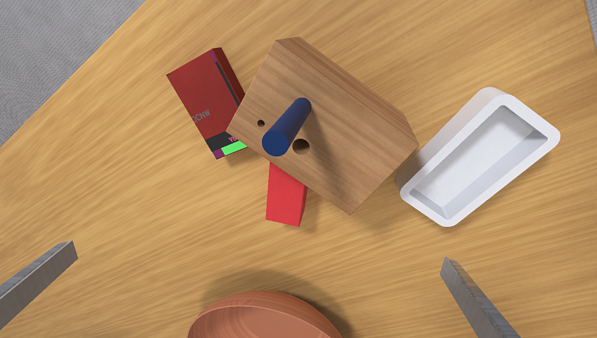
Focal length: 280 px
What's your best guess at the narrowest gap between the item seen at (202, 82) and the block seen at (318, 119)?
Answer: 0.006 metres
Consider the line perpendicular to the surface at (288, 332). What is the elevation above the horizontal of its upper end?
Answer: 90°
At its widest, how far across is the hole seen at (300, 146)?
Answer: 0.011 metres
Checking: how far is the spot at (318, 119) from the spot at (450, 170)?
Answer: 0.126 metres
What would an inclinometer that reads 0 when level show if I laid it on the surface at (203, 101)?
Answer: 0°
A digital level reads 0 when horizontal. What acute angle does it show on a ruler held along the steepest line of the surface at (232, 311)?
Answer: 38°
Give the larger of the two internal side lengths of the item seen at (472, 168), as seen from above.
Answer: 0.083 metres
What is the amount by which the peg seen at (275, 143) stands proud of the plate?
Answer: 0.057 metres
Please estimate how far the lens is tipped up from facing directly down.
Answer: 29°
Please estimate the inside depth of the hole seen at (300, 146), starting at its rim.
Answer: 0.021 metres
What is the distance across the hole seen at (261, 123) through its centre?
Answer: 0.005 metres
